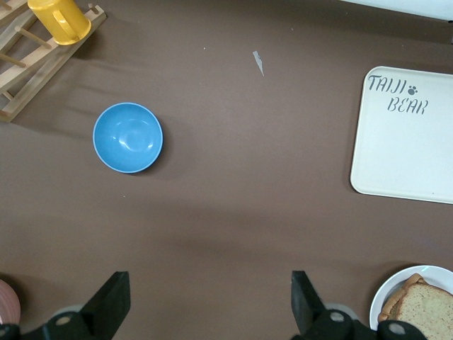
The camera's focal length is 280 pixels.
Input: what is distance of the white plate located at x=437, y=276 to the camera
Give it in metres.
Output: 0.562 metres
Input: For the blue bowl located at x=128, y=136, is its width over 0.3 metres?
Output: no
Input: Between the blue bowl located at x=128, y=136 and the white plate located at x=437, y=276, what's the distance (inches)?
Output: 27.5 inches
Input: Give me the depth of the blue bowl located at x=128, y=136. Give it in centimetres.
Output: 55.7 centimetres
